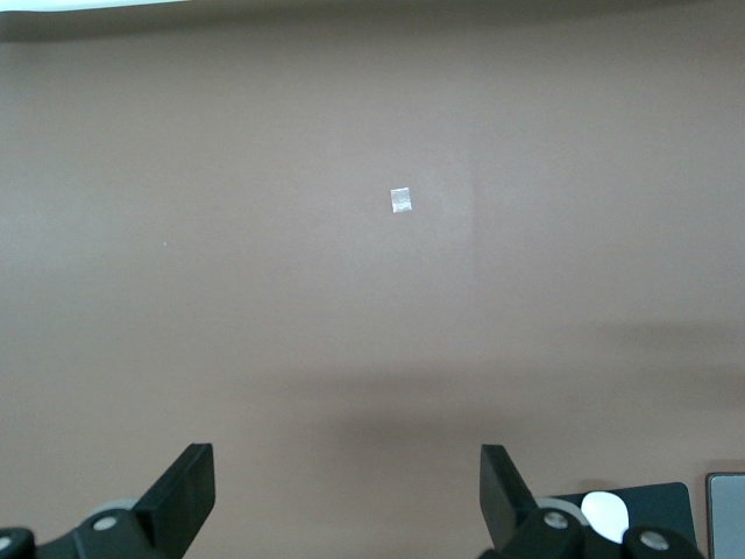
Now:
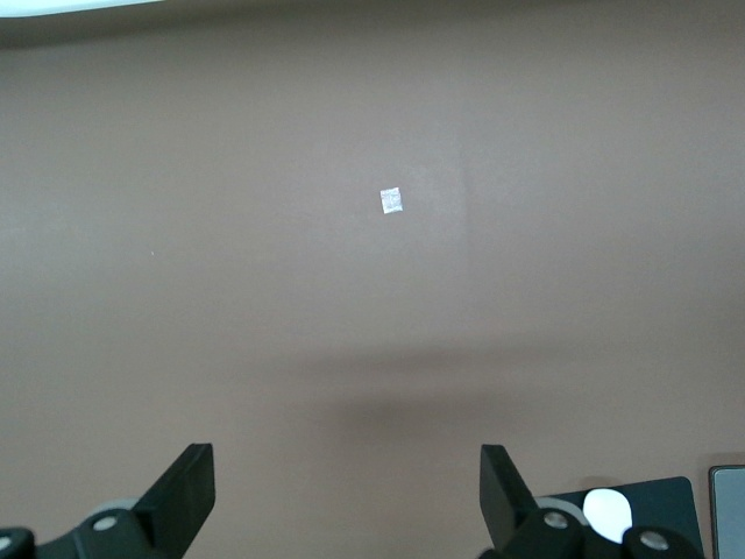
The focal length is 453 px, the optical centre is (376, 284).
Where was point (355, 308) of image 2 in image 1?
[361, 304]
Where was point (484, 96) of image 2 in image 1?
[495, 101]
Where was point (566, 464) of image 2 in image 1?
[565, 465]
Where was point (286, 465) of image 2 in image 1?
[287, 458]
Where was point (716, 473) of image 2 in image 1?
[713, 479]
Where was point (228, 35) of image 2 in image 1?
[248, 34]
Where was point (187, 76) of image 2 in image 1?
[206, 72]
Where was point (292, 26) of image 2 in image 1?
[310, 27]
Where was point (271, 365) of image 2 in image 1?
[276, 358]
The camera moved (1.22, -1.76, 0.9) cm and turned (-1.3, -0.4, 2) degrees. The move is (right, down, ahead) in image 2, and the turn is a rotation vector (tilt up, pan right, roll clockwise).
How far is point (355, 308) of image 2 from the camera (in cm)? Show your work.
Match in image 1: (361, 304)
Lens distortion: small
Without the rotation = (361, 304) rotated by (1.3, 0.4, -2) degrees = (365, 294)
Shift in y = 294 - 308 = -14 px
Pixels from centre = 294 - 284 = 10 px
Depth = (focal length * move down - pixels from centre * move ahead) / shift = (453 * (-1.76) - 10 * 0.9) / (-14) = (-797.28 - 9) / (-14) = -806.28 / (-14) = 57.6 cm
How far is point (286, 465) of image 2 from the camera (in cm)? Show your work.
Match in image 1: (287, 458)
Lens distortion: small
Without the rotation = (287, 458) rotated by (1.3, 0.4, -2) degrees = (297, 449)
Shift in y = 449 - 465 = -16 px
Pixels from centre = 449 - 284 = 165 px
Depth = (focal length * move down - pixels from centre * move ahead) / shift = (453 * (-1.76) - 165 * 0.9) / (-16) = (-797.28 - 148.5) / (-16) = -945.78 / (-16) = 59.1 cm
